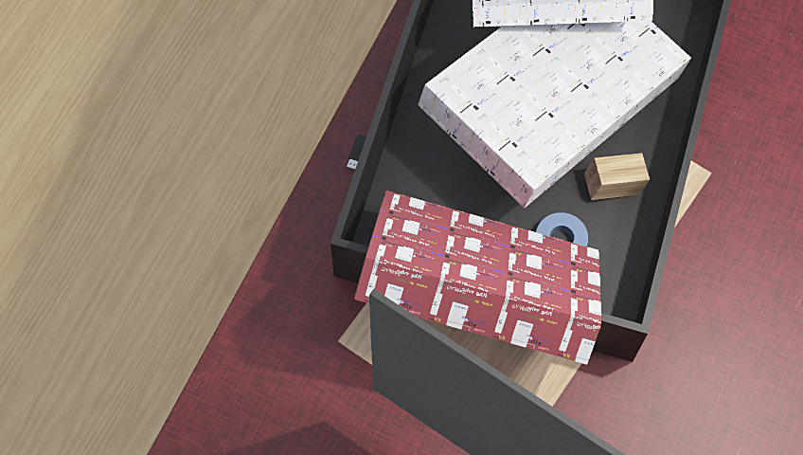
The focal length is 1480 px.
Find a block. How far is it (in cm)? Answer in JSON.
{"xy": [616, 176], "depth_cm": 192.4}
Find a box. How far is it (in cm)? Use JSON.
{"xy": [485, 277], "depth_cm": 174.6}
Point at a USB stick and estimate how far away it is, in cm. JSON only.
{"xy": [356, 152], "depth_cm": 198.9}
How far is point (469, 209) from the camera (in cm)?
196.5
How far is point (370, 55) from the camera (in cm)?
205.2
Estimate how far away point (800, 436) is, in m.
1.86
